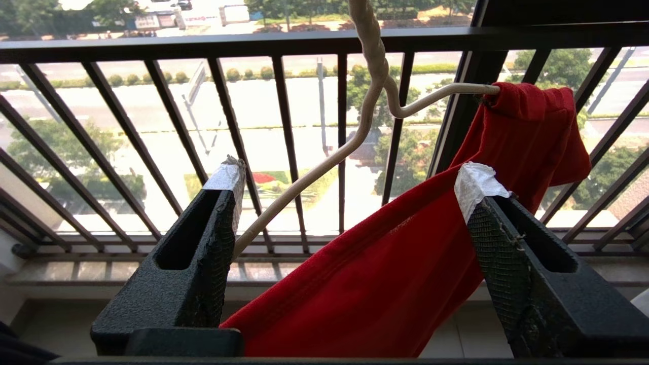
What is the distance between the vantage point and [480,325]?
128.3cm

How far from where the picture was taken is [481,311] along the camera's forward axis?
131.3 centimetres

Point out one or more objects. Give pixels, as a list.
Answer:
- cream wire hanger (330, 163)
